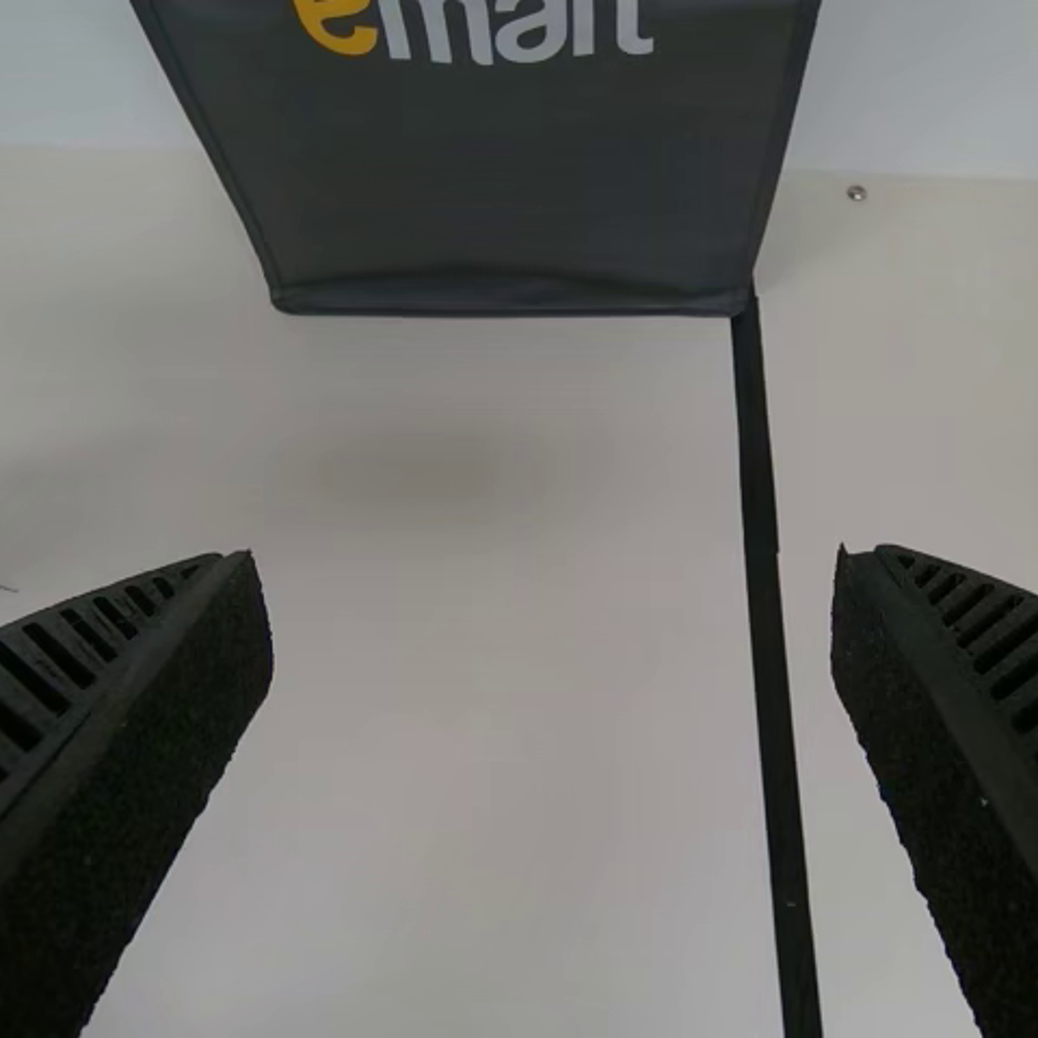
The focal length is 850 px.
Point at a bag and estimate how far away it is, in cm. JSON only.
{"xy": [424, 156], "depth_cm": 41.5}
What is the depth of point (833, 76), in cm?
53.1
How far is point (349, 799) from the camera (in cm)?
40.8
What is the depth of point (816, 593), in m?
0.464
